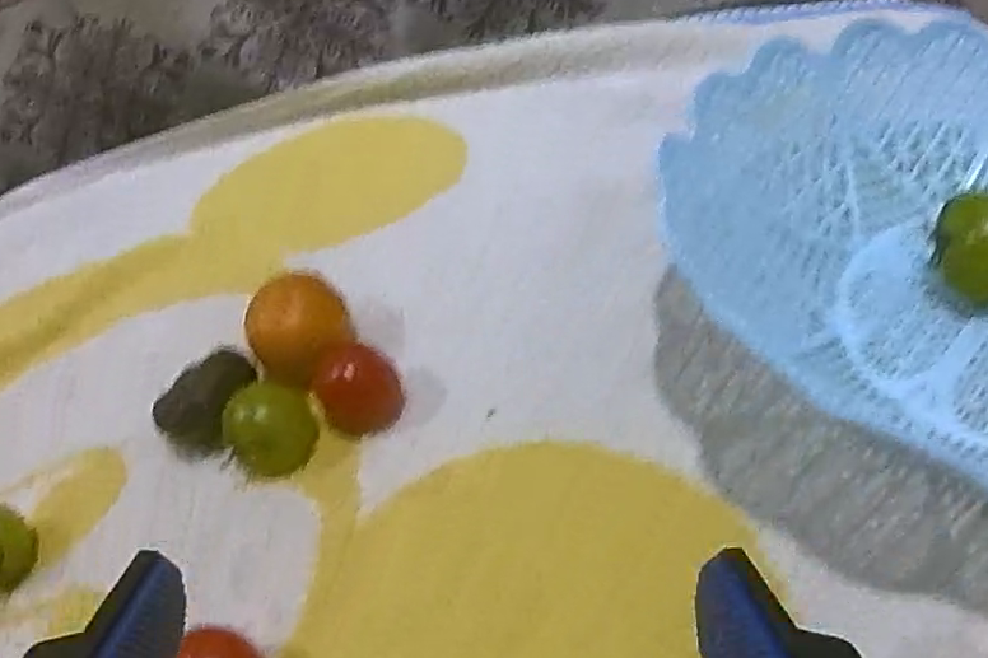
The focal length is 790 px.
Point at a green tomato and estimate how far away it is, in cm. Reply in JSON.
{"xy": [268, 421], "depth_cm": 24.0}
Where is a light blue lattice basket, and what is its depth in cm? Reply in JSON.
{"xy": [806, 186], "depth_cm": 24.2}
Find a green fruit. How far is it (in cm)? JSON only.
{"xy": [983, 255], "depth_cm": 18.8}
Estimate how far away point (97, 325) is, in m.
0.34
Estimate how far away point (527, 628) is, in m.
0.18
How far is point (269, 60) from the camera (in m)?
0.51
